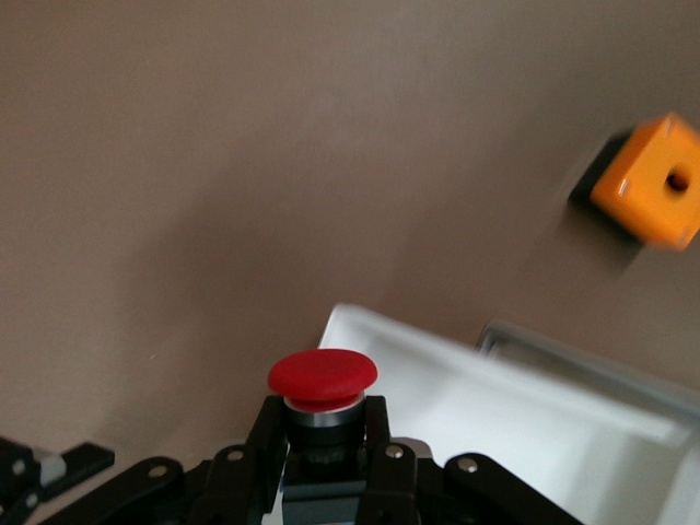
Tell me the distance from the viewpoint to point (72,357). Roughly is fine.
36 cm.
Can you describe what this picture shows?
A black gripper holds a part with a red mushroom-shaped top above a brownish surface, with a white tray, part of a grey one and an orange and black box with a hole nearby.
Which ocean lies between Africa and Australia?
The Indian Ocean lies between Africa and Australia.
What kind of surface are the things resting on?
A plain brownish surface
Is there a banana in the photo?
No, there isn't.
